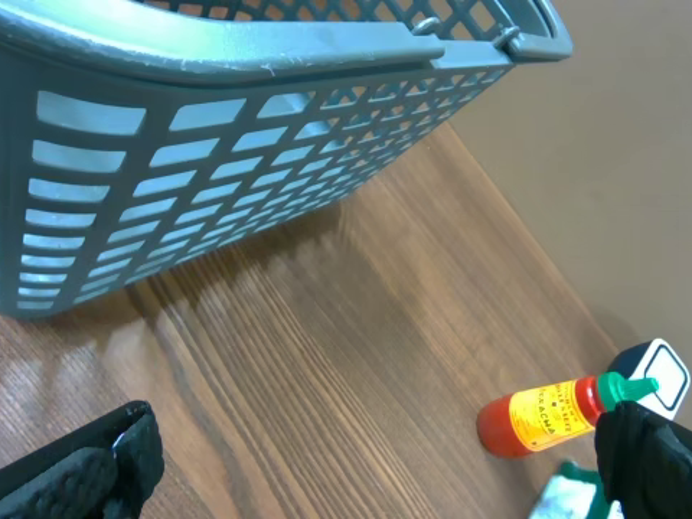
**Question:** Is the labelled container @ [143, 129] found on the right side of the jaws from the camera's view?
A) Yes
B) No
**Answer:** B

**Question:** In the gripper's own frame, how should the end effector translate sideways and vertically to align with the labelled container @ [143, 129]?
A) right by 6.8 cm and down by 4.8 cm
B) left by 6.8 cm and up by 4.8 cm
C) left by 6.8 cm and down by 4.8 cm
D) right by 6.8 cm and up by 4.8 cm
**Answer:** B

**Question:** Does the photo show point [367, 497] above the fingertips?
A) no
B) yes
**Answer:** A

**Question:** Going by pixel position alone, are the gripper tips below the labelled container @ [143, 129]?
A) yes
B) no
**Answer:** A

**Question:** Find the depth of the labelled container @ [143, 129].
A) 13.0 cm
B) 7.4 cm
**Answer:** A

